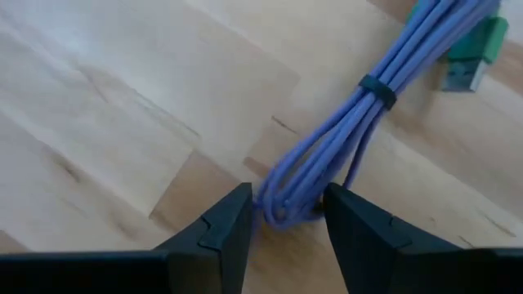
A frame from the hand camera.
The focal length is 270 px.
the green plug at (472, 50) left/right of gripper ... Right.
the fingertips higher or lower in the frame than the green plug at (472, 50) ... Lower.
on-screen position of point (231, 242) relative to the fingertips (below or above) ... Below.
